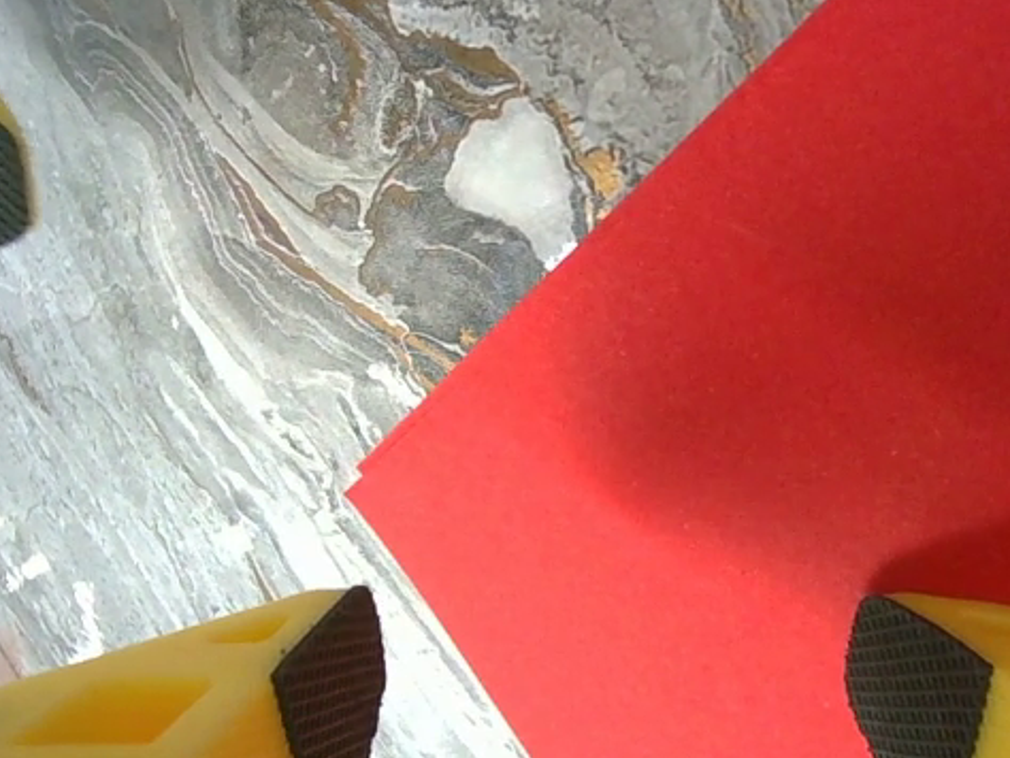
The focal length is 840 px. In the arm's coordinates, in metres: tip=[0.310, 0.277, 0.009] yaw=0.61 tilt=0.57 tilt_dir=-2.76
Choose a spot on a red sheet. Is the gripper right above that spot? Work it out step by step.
Red sheet: at (947, 322)
Spot straight below the gripper: (684, 563)
Error right in the picture ~ 0.028 m
Error up in the picture ~ 0.037 m
Picture right, in the arm's axes = (cos(yaw), sin(yaw)) = (cos(0.61), sin(0.61)) = (0.820, 0.573)
Picture up, in the arm's axes = (-sin(yaw), cos(yaw)) = (-0.573, 0.820)
Move = error right * picture right + error up * picture up = 0.028 * (0.820, 0.573) + 0.037 * (-0.573, 0.820) = (0.002, 0.046) m
Goal = tip + move = (0.310, 0.277) + (0.002, 0.046) = (0.312, 0.323) m
Length of the move = sqrt(0.002**2 + 0.046**2) = 0.046 m
Lined up (within 0.02 m)? 0.046 >= 0.02, so no
